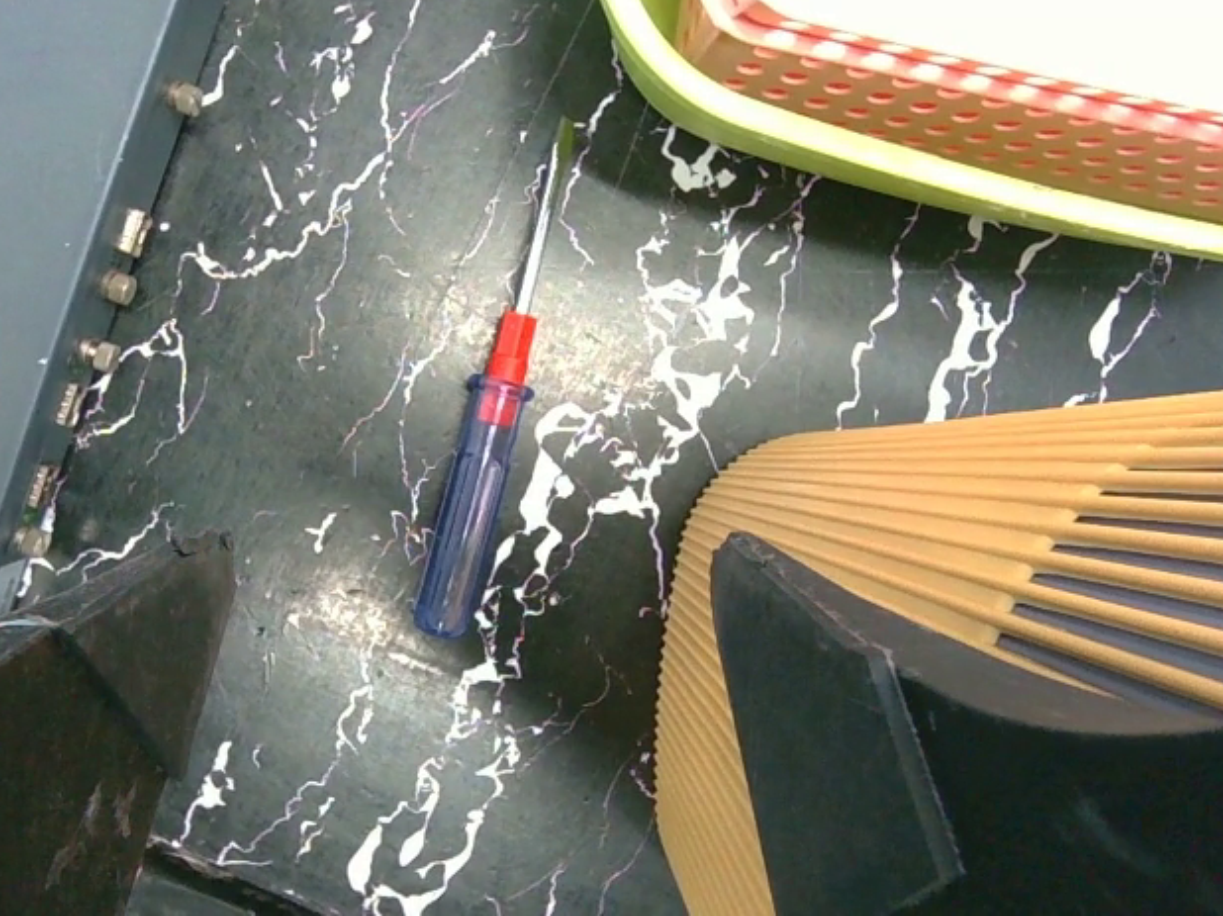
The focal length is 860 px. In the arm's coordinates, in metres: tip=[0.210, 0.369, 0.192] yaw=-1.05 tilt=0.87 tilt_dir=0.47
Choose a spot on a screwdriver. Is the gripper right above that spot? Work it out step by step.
Screwdriver: pixel (458, 560)
Spot straight below the gripper: (459, 495)
Gap right in the picture ≈ -0.001 m
Gap up in the picture ≈ -0.024 m
Picture right, in the arm's axes = (cos(yaw), sin(yaw)) = (cos(-1.05), sin(-1.05)) = (0.498, -0.867)
Picture up, in the arm's axes = (-sin(yaw), cos(yaw)) = (0.867, 0.498)
Move = gap right × picture right + gap up × picture up = -0.001 × (0.498, -0.867) + (-0.024) × (0.867, 0.498) = (-0.021, -0.011) m
Target = tip + move = (0.210, 0.369) + (-0.021, -0.011) = (0.189, 0.358) m
Distance to move = √((-0.021)² + (-0.011)²) = 0.024 m
Lined up (within 0.02 m)? 0.024 ≥ 0.02, so no
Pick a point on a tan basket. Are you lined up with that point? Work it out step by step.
Tan basket: pixel (1105, 539)
Spot straight below the gripper: (459, 495)
Gap right in the picture ≈ 0.094 m
Gap up in the picture ≈ 0.004 m
Picture right, in the arm's axes = (cos(yaw), sin(yaw)) = (cos(-1.05), sin(-1.05)) = (0.498, -0.867)
Picture up, in the arm's axes = (-sin(yaw), cos(yaw)) = (0.867, 0.498)
Move = gap right × picture right + gap up × picture up = 0.094 × (0.498, -0.867) + 0.004 × (0.867, 0.498) = (0.050, -0.080) m
Target = tip + move = (0.210, 0.369) + (0.050, -0.080) = (0.260, 0.289) m
Distance to move = √(0.050² + (-0.080)²) = 0.094 m
Lined up (within 0.02 m)? 0.094 ≥ 0.02, so no
